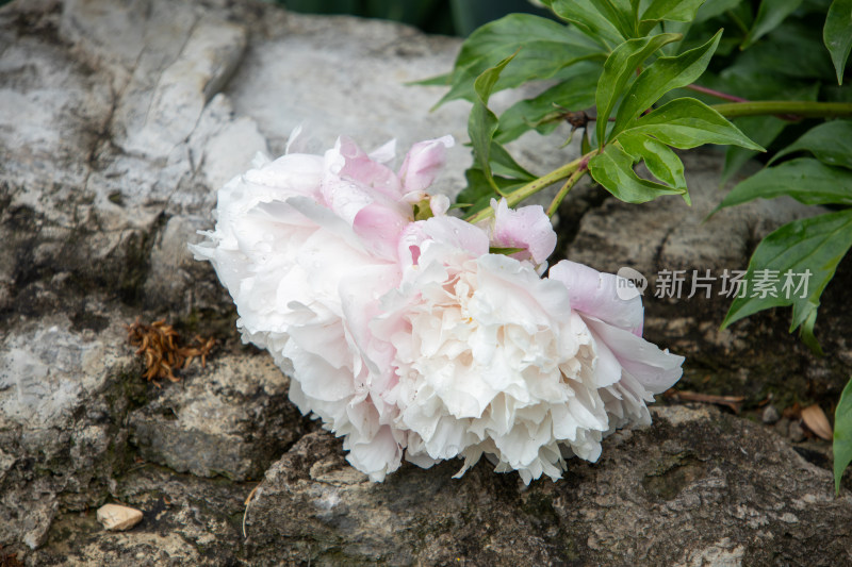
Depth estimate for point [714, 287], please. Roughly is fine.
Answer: 58 centimeters
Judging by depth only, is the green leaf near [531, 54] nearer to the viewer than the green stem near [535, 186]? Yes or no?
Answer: No
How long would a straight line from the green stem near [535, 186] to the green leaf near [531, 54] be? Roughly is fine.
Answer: 13 centimeters
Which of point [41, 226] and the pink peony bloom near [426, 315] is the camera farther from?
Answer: Point [41, 226]
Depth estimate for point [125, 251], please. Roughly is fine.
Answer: 56 centimeters
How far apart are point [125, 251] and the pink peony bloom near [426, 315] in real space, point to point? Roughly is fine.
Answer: 20 centimeters
